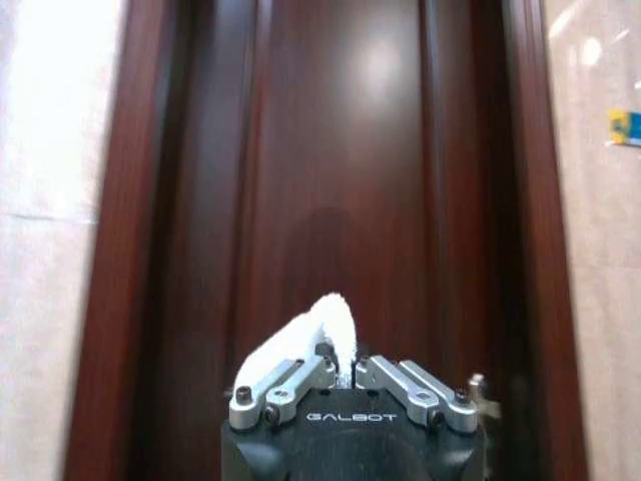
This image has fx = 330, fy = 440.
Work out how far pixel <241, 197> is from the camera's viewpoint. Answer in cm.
44.0 centimeters.
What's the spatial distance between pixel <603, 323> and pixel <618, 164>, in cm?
25.9 centimeters.
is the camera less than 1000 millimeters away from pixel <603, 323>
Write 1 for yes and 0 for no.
1
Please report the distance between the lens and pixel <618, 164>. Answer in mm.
662 millimeters.
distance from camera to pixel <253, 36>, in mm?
454 millimeters.
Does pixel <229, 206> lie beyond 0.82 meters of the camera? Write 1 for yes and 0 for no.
0
